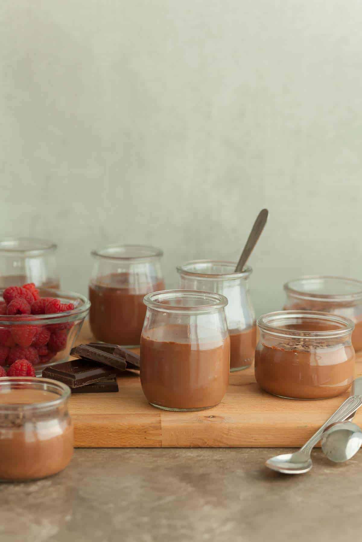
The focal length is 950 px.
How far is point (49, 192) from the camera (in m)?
0.901
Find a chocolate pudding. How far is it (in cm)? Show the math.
Location: (305, 364)
Edge pixels: (255, 364), (354, 364)
Apparent size = 354 − 255 = 99 px
True size ≈ 7.4 cm
Depth = focal length × true size ÷ apparent size = 950 × 7.4 ÷ 99 = 71.0 cm
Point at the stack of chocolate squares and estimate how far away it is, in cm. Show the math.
Location: (93, 367)
Edge pixels: (44, 377), (139, 357)
Apparent size = √((139 − 44)² + (377 − 357)²) = 97 px
True size ≈ 7.4 cm
Depth = focal length × true size ÷ apparent size = 950 × 7.4 ÷ 97 = 72.5 cm
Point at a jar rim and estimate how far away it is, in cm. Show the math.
Location: (304, 315)
Edge pixels: (256, 321), (353, 327)
Apparent size = √((353 − 256)² + (327 − 321)²) = 97 px
True size ≈ 7.6 cm
Depth = focal length × true size ÷ apparent size = 950 × 7.6 ÷ 97 = 74.4 cm
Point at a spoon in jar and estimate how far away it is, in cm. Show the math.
Location: (252, 239)
Edge pixels: (237, 272), (266, 208)
Apparent size = √((266 − 237)² + (272 − 208)²) = 70 px
True size ≈ 5.8 cm
Depth = focal length × true size ÷ apparent size = 950 × 5.8 ÷ 70 = 78.7 cm
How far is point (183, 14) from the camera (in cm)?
86.7
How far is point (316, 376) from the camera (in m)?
0.700
